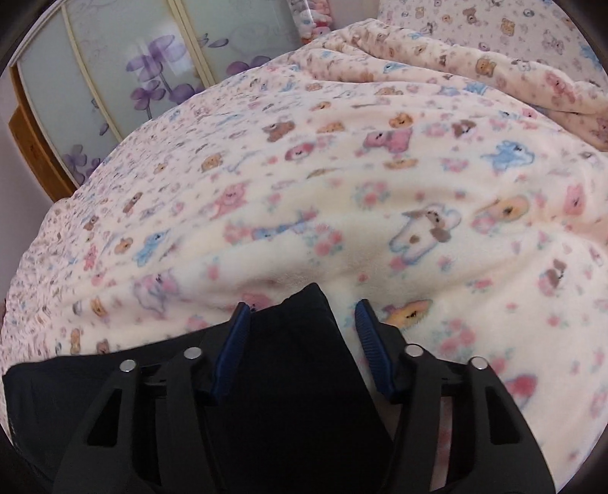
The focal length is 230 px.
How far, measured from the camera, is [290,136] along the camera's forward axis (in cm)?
23.0

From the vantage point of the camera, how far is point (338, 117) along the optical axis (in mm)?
222

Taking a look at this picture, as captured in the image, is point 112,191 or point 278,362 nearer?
point 278,362

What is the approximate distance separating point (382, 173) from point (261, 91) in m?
0.460

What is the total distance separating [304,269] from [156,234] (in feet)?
0.524

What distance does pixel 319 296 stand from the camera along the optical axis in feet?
0.370

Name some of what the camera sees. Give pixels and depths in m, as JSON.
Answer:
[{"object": "blanket", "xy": [342, 190], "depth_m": 0.146}, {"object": "pant leg", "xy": [300, 380], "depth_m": 0.092}]

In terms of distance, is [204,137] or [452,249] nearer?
[452,249]

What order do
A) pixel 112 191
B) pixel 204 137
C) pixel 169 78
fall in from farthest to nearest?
pixel 169 78, pixel 112 191, pixel 204 137

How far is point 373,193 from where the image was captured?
135mm

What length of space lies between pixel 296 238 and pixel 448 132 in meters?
0.147

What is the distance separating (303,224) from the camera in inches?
5.37

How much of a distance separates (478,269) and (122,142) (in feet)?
3.713

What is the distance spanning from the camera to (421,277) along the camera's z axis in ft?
0.324

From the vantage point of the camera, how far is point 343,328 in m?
0.103

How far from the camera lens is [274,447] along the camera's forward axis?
73mm

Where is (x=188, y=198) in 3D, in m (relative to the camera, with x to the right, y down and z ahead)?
(-0.119, -0.051, 0.217)

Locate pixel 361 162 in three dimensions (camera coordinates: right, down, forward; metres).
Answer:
(0.042, -0.062, 0.159)
